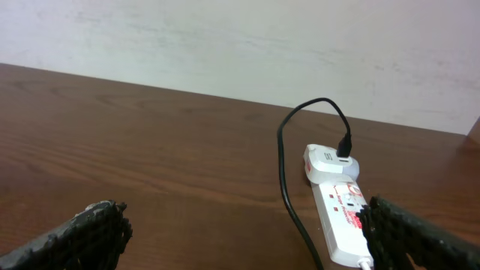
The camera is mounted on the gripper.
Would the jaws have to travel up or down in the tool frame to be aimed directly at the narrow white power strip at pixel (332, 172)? down
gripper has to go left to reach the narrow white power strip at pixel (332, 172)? no
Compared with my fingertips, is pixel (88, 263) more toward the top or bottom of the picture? bottom
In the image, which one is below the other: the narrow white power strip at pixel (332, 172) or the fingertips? the fingertips
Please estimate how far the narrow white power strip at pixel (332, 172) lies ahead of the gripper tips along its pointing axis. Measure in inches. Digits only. 8.6
